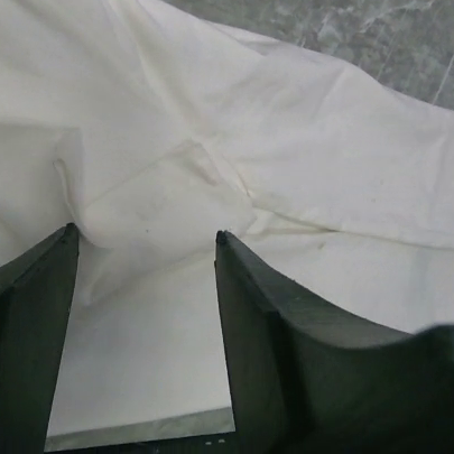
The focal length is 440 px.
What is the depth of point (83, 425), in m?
0.238
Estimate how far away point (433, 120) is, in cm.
38.1
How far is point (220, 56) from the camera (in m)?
0.251
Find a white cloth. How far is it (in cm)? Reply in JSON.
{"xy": [58, 98], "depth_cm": 21.2}
